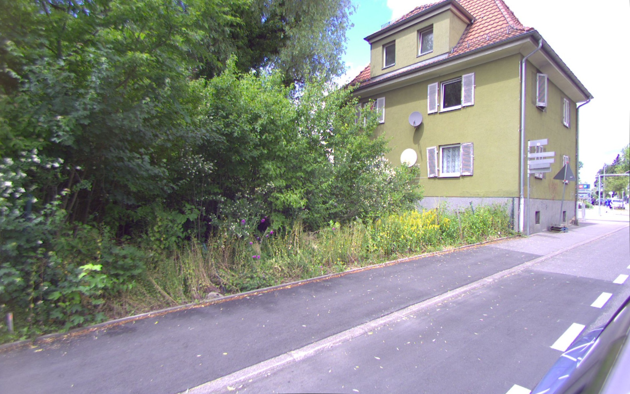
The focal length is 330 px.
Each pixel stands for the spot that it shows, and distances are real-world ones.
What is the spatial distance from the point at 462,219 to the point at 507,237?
1.83m

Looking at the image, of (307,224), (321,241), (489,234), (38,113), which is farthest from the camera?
(489,234)

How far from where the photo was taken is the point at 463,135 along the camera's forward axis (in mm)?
13448

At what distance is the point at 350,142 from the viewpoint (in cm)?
895

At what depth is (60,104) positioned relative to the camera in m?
3.76

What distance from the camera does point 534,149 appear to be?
12.7 meters

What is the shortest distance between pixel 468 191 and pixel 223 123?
11.0 metres

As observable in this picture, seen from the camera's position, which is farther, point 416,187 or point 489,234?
point 416,187

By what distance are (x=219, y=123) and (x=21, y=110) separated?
277cm

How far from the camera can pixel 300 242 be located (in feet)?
22.2

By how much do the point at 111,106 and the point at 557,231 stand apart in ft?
52.4

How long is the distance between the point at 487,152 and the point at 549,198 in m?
4.02

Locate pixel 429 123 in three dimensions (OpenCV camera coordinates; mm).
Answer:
(5329, -3023, 14623)

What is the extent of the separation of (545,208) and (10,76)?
1678 cm

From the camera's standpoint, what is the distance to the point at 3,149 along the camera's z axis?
133 inches

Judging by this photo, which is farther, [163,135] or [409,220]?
[409,220]

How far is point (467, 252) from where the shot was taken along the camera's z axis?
8.16 m

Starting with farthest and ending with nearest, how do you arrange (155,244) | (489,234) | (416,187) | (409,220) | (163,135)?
1. (416,187)
2. (489,234)
3. (409,220)
4. (155,244)
5. (163,135)

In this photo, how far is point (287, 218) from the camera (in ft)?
21.9

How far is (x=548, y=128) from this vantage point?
13868mm

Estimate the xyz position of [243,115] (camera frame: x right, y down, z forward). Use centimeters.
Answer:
(-119, -134, 582)

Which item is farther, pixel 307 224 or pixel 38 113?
pixel 307 224

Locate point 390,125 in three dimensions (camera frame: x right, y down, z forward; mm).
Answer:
(3977, -3229, 16238)
